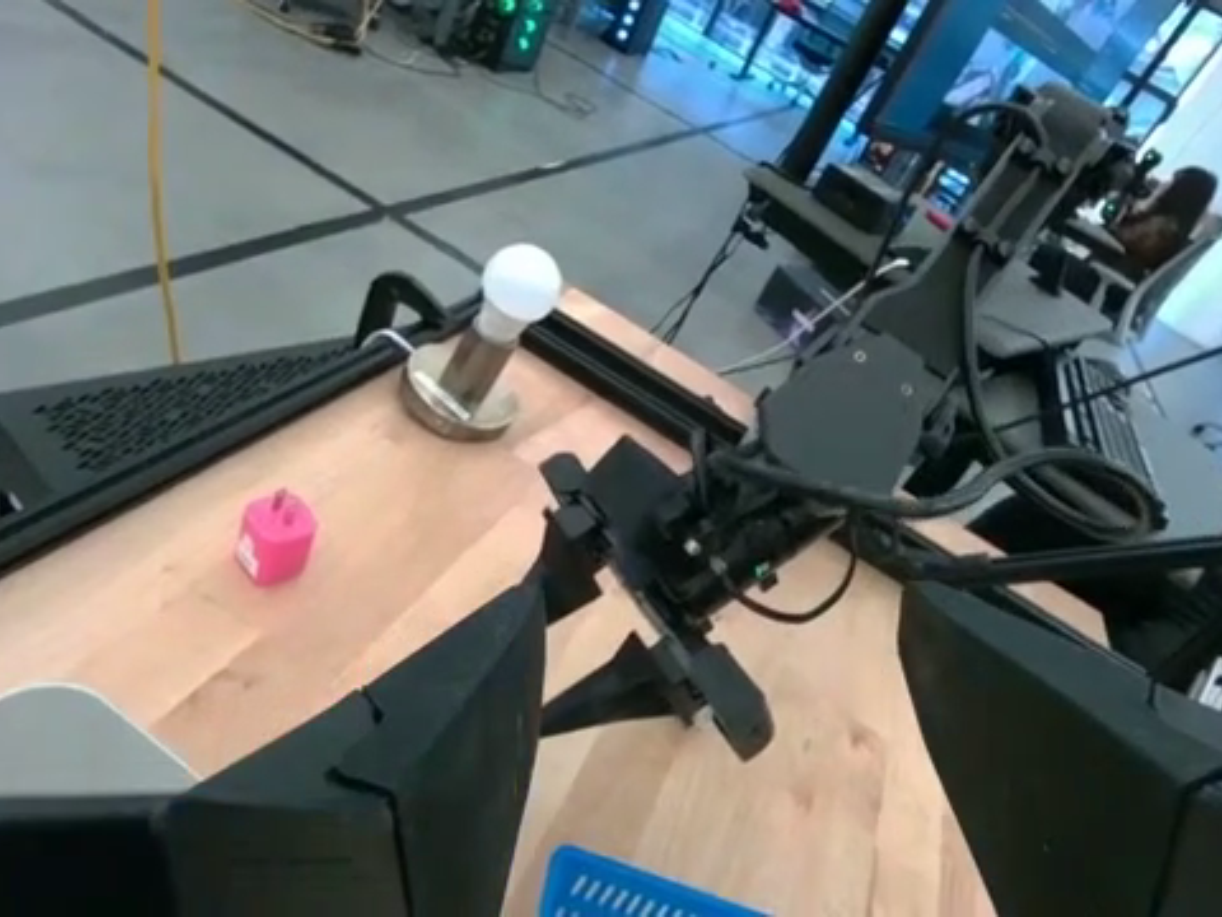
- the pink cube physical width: 3.8 cm
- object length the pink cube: 5.4 cm
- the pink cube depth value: 46.3 cm
